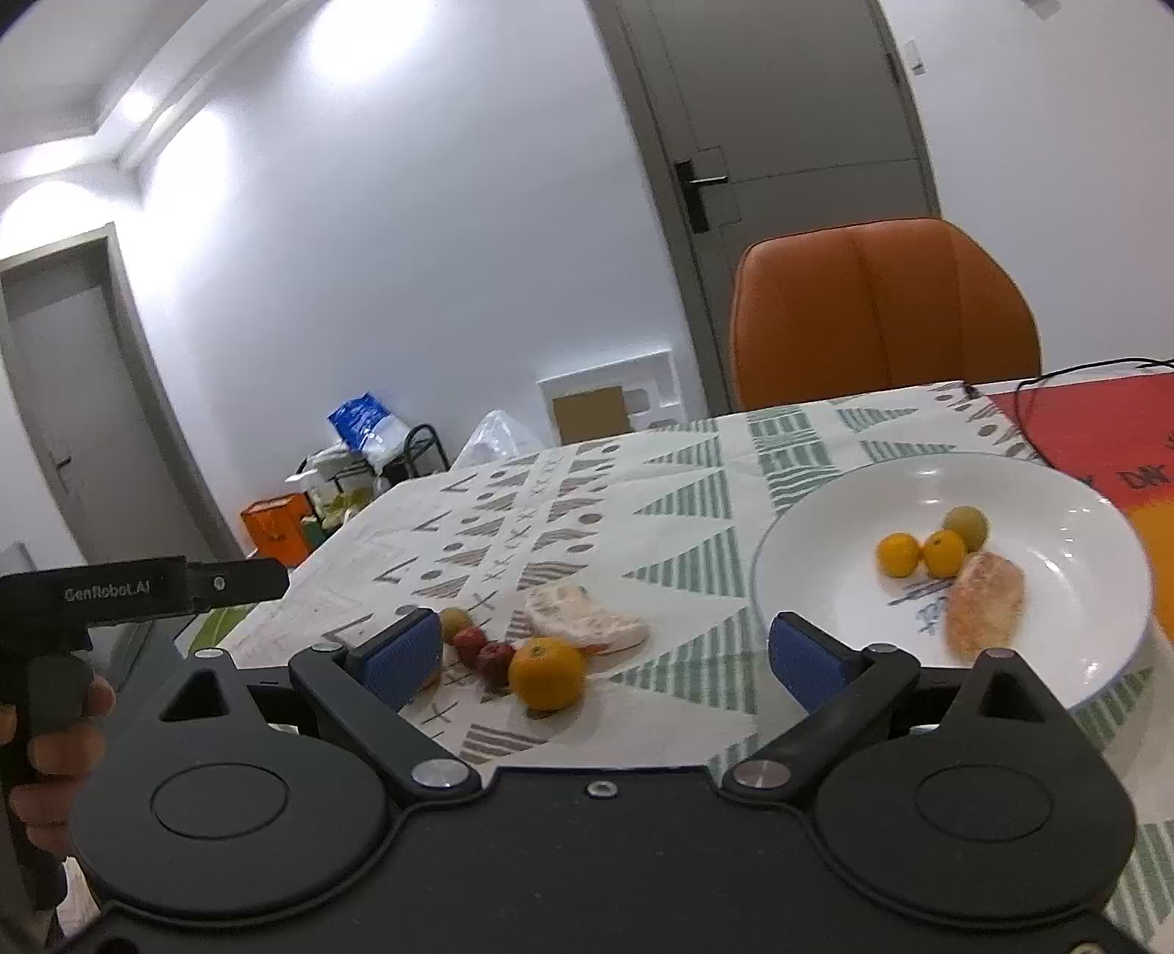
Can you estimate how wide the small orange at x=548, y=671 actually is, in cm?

3.8cm

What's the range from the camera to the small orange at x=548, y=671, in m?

0.252m

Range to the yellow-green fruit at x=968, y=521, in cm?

24.6cm

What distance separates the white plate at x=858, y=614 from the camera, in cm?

24.9cm

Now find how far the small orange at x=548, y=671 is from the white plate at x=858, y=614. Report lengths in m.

0.156m

